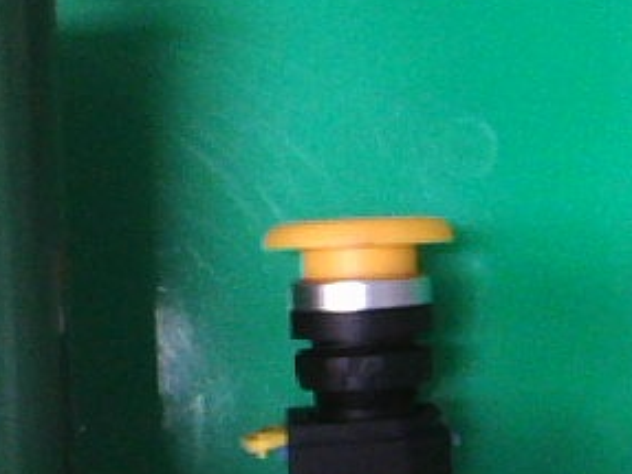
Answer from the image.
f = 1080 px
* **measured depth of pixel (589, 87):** 25 cm
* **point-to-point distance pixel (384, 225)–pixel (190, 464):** 7 cm
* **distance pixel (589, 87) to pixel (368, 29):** 5 cm
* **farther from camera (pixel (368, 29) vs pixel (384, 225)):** Pixel (368, 29)
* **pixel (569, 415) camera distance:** 24 cm
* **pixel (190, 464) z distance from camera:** 24 cm
